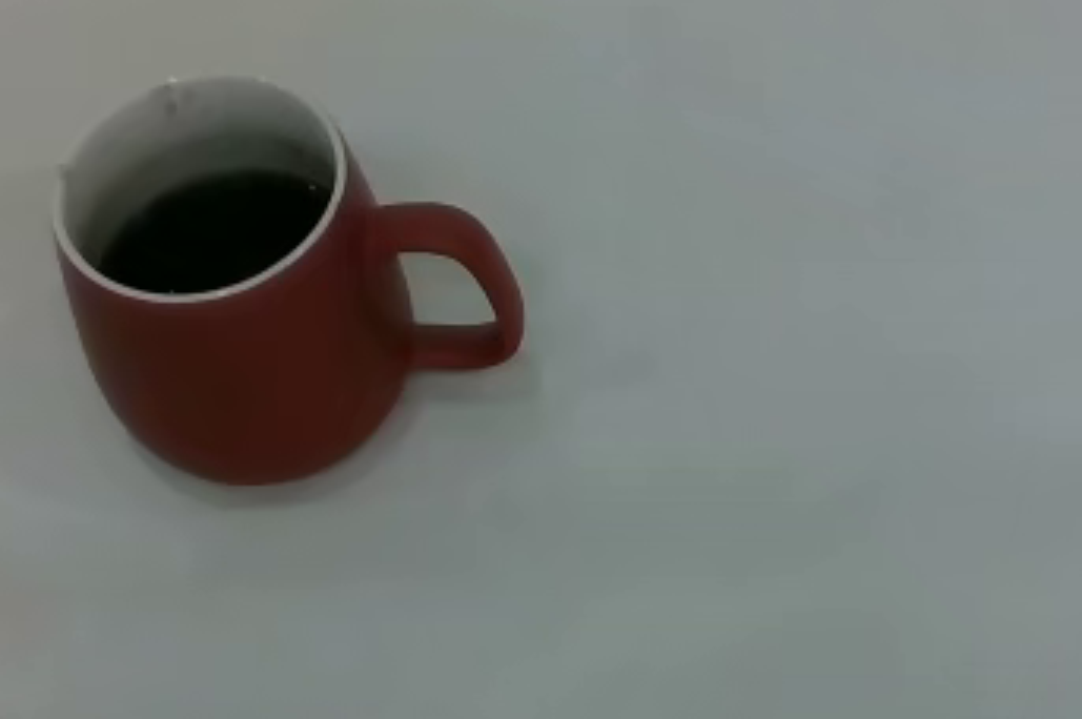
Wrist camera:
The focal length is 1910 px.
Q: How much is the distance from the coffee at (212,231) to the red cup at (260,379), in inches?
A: 3.0 inches
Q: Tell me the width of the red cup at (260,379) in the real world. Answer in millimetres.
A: 93 millimetres
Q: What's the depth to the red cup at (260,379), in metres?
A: 0.529 metres
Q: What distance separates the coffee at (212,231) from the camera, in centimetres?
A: 58.1 centimetres
